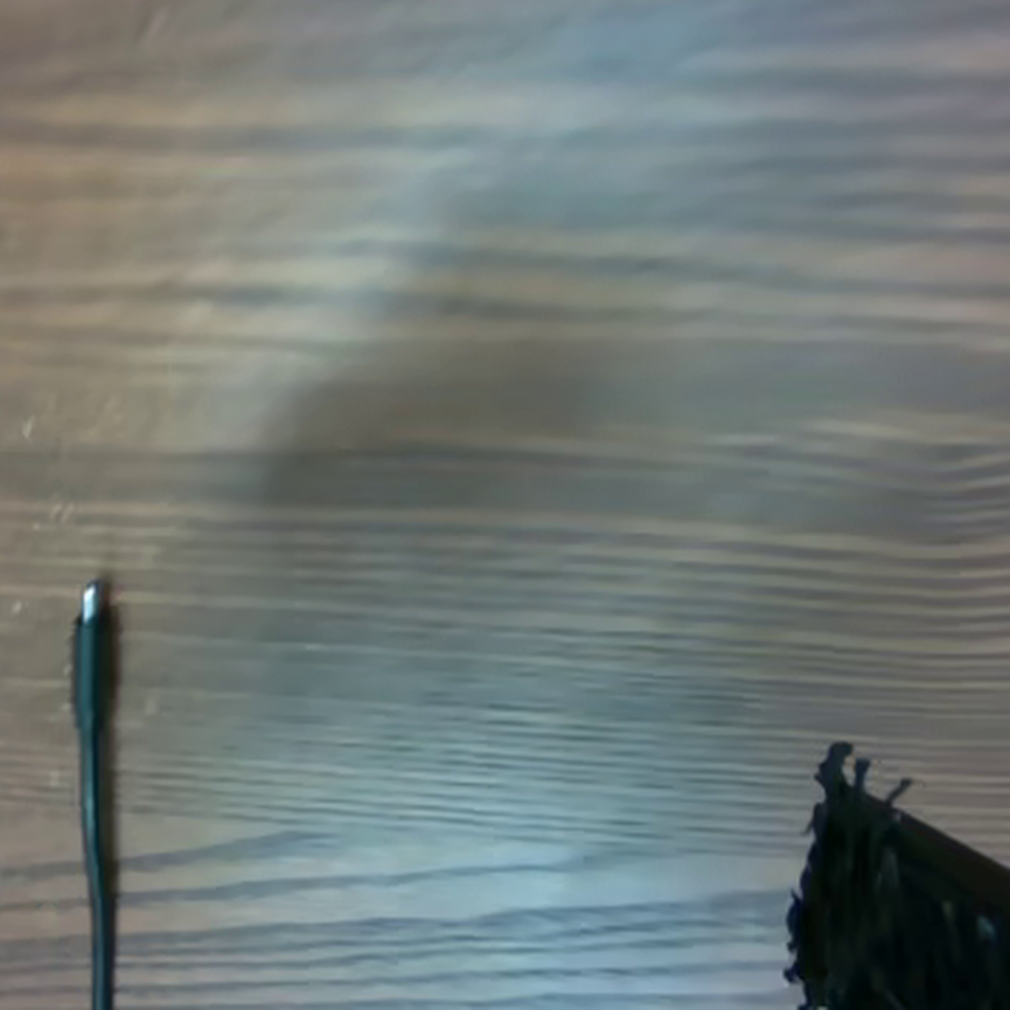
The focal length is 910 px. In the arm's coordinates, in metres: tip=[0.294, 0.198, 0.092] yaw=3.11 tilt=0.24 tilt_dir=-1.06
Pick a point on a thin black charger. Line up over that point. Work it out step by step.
Thin black charger: at (91, 800)
Going straight down, the gripper lands at: (438, 557)
Offset right in the picture ≈ -0.082 m
Offset up in the picture ≈ -0.064 m
Picture right, in the arm's axes = (cos(yaw), sin(yaw)) = (cos(3.11), sin(3.11)) = (-1.000, 0.032)
Picture up, in the arm's axes = (-sin(yaw), cos(yaw)) = (-0.032, -1.000)
Move = offset right * picture right + offset up * picture up = -0.082 * (-1.000, 0.032) + (-0.064) * (-0.032, -1.000) = (0.084, 0.061) m
New position = tip + move = (0.294, 0.198) + (0.084, 0.061) = (0.378, 0.259) m
Distance to move = sqrt(0.084^2 + 0.061^2) = 0.104 m
Lined up to begin with (within 0.02 m)? 0.104 >= 0.02, so no
